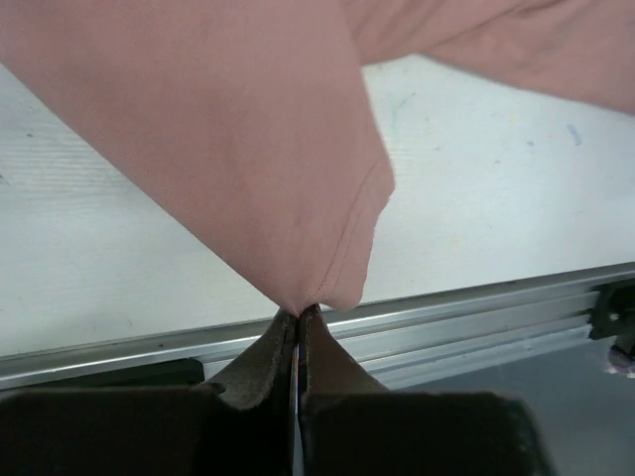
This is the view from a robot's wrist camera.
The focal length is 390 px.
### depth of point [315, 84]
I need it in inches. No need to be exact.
Point [315, 84] is at a depth of 9 inches.

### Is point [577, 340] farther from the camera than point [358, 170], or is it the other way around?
Comparing point [577, 340] with point [358, 170], the object at greater depth is point [577, 340].

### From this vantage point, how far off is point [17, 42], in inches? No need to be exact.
From the viewpoint of this photo, point [17, 42] is 7 inches away.

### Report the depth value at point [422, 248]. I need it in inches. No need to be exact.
Point [422, 248] is at a depth of 12 inches.

